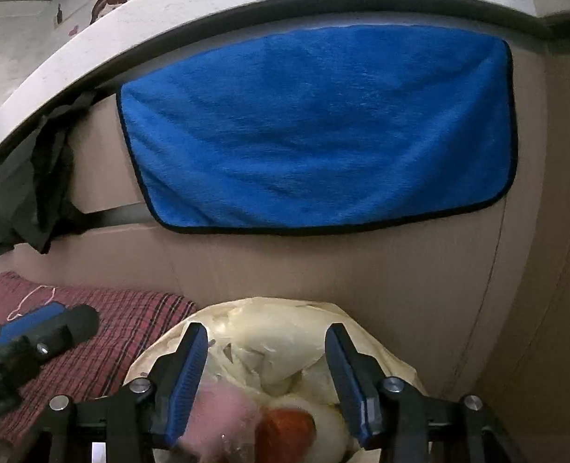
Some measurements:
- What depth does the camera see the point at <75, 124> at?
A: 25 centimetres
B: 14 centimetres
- A
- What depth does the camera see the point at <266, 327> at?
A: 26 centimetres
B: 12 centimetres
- A
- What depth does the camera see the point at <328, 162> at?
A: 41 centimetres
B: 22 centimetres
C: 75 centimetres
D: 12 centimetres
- B
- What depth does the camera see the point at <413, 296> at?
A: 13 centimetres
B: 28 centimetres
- B
